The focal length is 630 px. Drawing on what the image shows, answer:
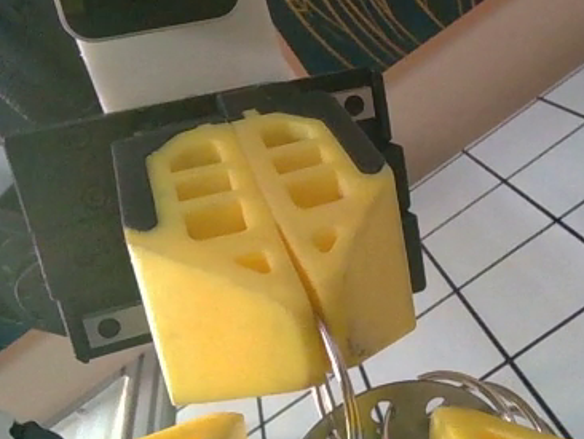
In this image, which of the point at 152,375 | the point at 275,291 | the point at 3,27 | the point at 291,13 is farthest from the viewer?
the point at 152,375

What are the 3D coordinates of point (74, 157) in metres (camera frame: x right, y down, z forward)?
(-0.052, -0.015, 0.152)

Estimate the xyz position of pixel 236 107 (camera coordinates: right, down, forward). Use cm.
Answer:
(-1.3, -2.6, 14.9)

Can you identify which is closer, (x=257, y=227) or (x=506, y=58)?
(x=257, y=227)

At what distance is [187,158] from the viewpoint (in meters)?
0.133

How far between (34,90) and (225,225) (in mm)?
135

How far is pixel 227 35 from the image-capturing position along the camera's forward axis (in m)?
0.161

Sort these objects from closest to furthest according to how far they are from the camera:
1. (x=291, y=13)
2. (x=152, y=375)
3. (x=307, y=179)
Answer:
(x=307, y=179), (x=291, y=13), (x=152, y=375)

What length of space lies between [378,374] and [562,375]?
151 millimetres

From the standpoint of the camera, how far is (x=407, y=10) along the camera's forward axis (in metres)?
0.685

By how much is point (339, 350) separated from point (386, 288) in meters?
0.019

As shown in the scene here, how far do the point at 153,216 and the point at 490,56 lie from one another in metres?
0.676

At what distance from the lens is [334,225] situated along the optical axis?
4.15 inches

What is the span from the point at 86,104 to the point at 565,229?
40.0 centimetres

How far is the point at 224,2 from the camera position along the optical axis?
0.156 meters

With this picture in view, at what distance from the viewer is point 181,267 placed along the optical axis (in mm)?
101

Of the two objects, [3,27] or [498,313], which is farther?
[498,313]

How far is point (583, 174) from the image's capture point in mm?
528

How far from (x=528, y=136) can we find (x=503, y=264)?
187 mm

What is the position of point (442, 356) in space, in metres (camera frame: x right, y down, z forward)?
(0.113, 0.103, 0.469)

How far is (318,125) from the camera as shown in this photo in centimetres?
13.7

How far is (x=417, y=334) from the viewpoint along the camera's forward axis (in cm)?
50.7

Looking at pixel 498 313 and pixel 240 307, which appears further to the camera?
pixel 498 313
